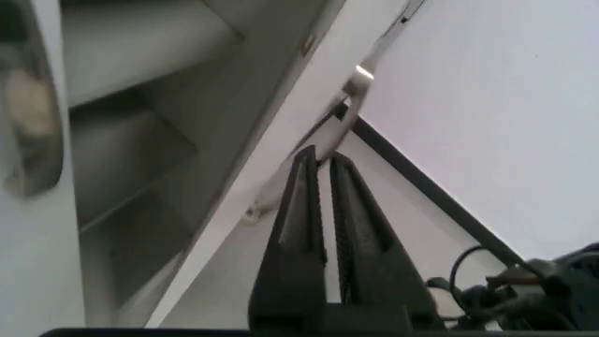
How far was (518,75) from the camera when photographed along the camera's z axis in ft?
2.241

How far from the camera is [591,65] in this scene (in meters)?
0.619

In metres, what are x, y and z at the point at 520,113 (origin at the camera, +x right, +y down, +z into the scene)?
(0.540, -0.142, 0.718)

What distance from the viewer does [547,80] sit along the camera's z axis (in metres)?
0.665

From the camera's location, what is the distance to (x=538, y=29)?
0.630 metres

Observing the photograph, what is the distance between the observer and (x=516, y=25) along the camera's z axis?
2.112 ft

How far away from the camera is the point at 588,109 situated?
65.5cm

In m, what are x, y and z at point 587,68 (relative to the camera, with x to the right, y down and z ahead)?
(0.609, -0.217, 0.624)

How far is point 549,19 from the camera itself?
0.616 meters

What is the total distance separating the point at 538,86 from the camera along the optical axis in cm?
67.7

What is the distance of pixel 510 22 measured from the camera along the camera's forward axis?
2.119 feet
